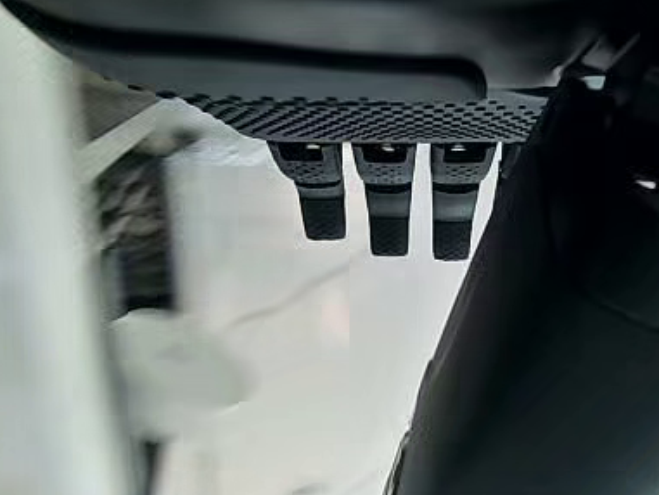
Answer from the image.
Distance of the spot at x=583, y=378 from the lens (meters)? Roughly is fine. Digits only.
0.06
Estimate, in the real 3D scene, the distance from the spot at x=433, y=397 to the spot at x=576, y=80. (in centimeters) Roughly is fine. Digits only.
5
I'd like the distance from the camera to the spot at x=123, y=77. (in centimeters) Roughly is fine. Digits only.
7
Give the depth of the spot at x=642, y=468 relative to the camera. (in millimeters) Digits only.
63
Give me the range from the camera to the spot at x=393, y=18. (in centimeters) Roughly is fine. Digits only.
6
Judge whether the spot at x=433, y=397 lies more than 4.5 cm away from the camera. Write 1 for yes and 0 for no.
1
